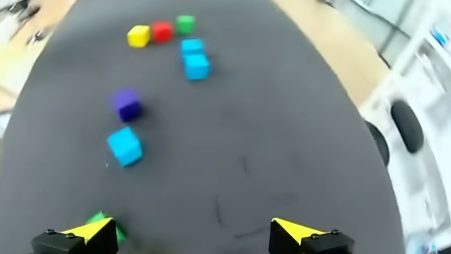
If I'm looking through this camera, how far away is the purple cube located at 126,101? The purple cube located at 126,101 sits about 26.4 centimetres away.
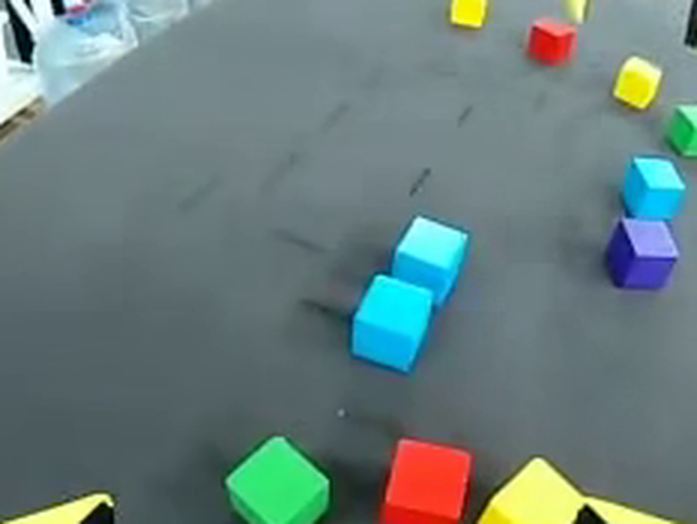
If I'm looking through this camera, how far away is the yellow cube located at 536,504? The yellow cube located at 536,504 sits about 22.8 centimetres away.
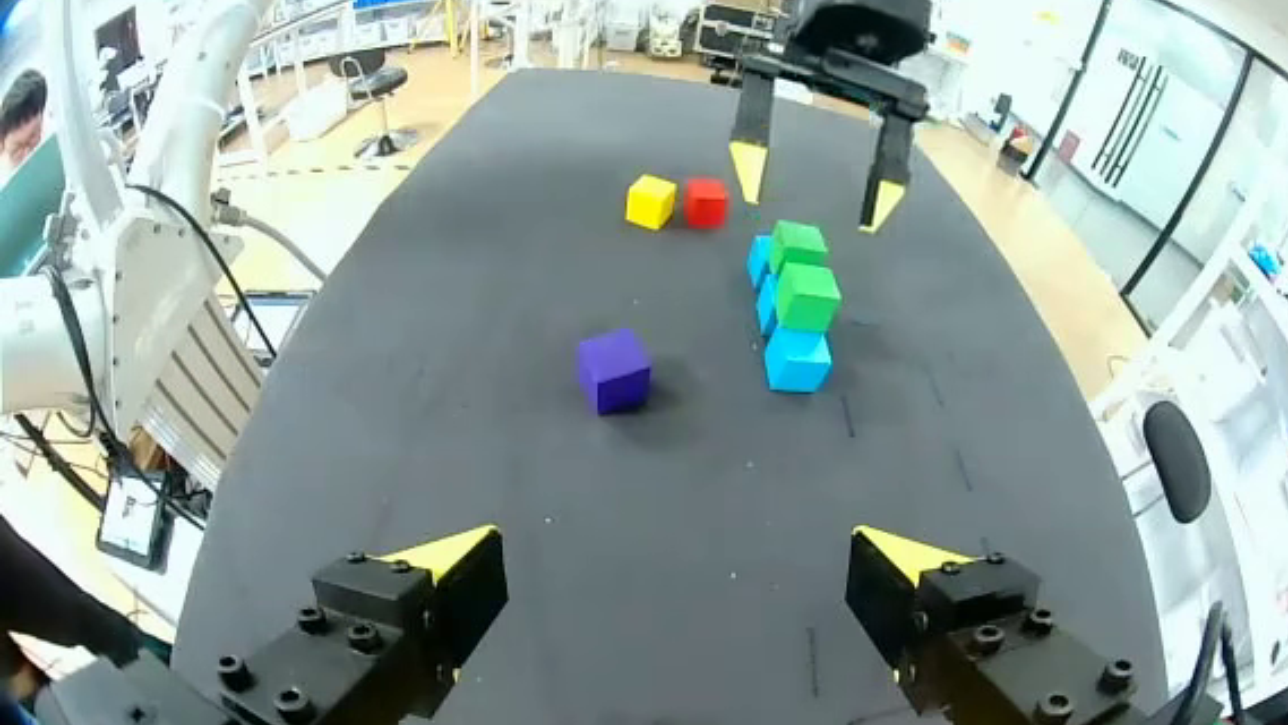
If I'm looking through this camera, how far away is the purple cube located at 612,359? The purple cube located at 612,359 sits about 24.9 centimetres away.
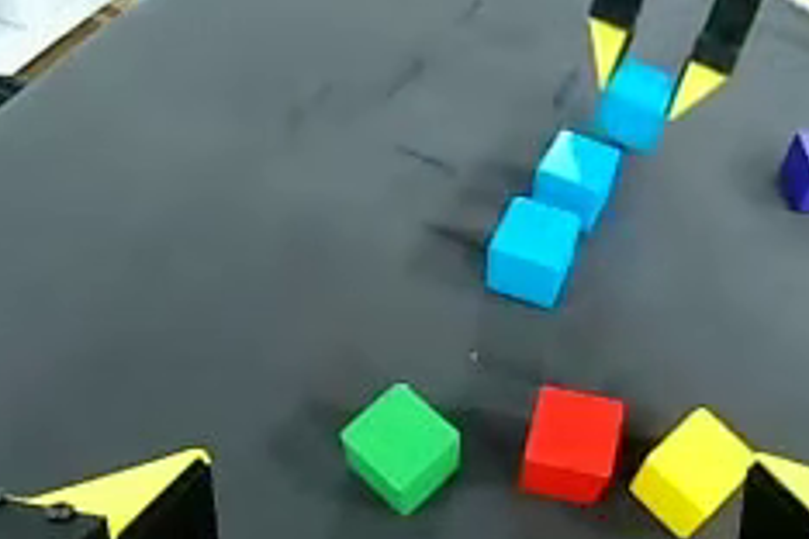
If I'm looking through this camera, how far away is the blue cube located at 530,250? The blue cube located at 530,250 sits about 29.0 centimetres away.
